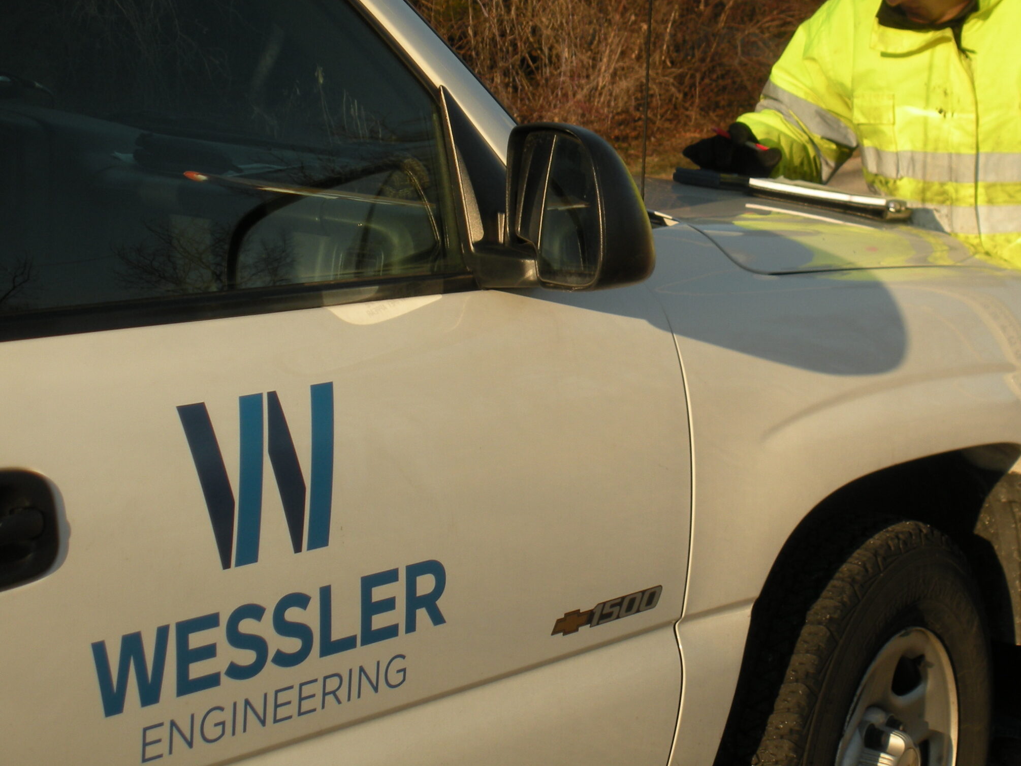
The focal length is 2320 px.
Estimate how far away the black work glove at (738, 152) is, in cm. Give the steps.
Edges: (686, 146), (780, 160)
Actual size ~ 16.3 cm
Size in pixels = sqrt((780 - 686)**2 + (160 - 146)**2) = 95 px
Distance = focal length * actual size / size in pixels = 2320 * 16.3 / 95 = 398.1 cm
